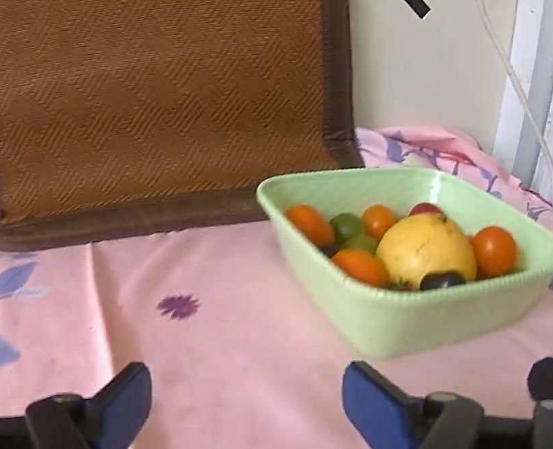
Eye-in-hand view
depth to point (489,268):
294 mm
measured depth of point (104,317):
283 mm
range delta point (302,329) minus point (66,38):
-101 mm
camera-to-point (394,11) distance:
509 mm
